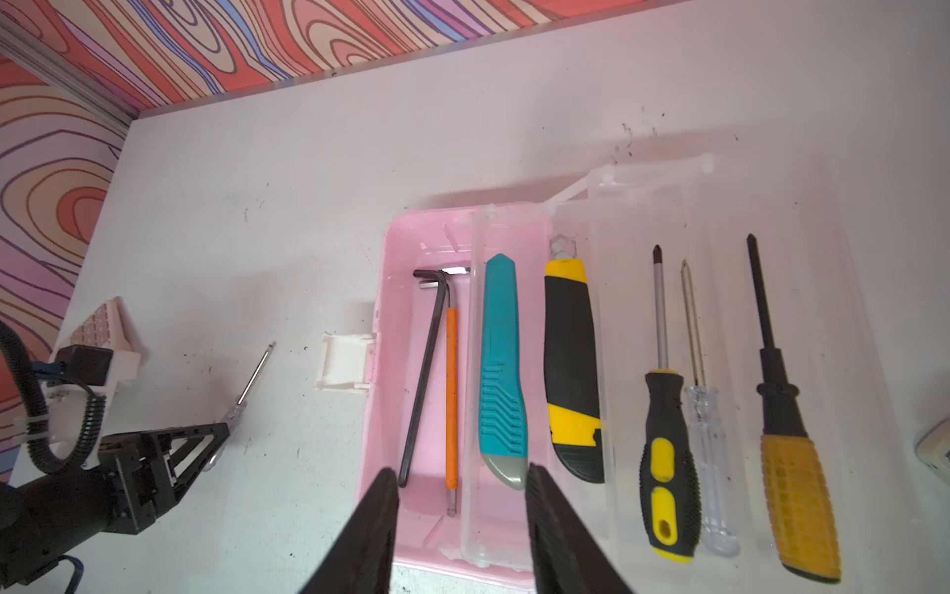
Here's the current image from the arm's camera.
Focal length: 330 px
What's the distance to the teal knife at (x=502, y=370) from the camera position, in cm?
The depth is 24.1 cm.

Say the depth of the orange pencil. Give it in cm.
Close to 32.4 cm.

how far do the fingers have to go forward to get to the white latch
Give it in cm.
17.9 cm ahead.

Which of the black hex key and the yellow-black knife at (x=569, y=370) is closer to the fingertips of the robot arm?
The yellow-black knife is the closer one.

Tell the distance of the fingers tips to the black-and-yellow screwdriver. Give it in cm.
13.2 cm.

